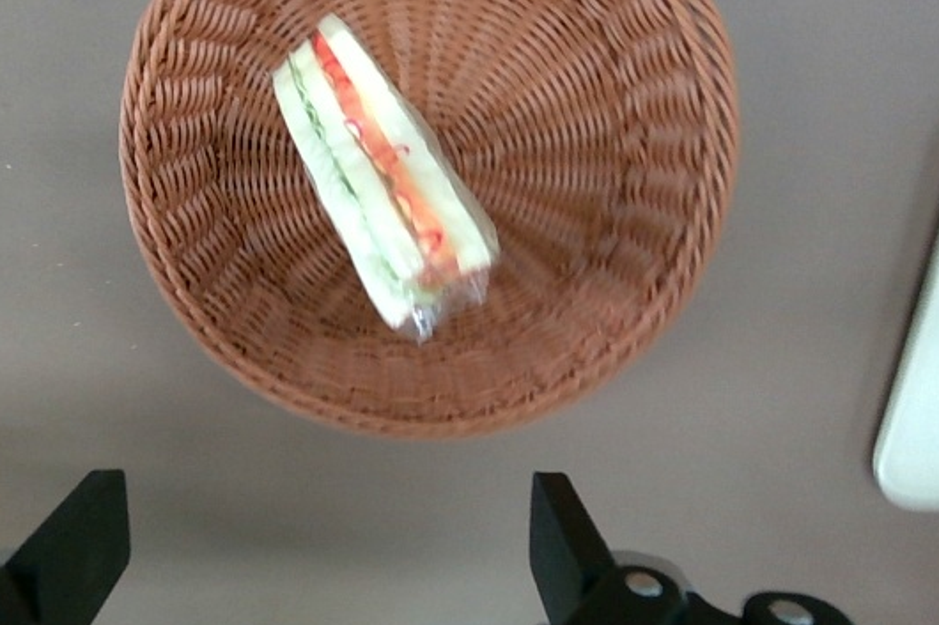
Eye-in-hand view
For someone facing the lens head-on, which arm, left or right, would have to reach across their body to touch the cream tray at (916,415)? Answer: right
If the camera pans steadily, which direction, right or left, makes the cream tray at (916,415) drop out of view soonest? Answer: left
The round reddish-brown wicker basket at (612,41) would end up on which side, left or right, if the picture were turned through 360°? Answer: right
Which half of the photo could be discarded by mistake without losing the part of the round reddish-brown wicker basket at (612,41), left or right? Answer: left
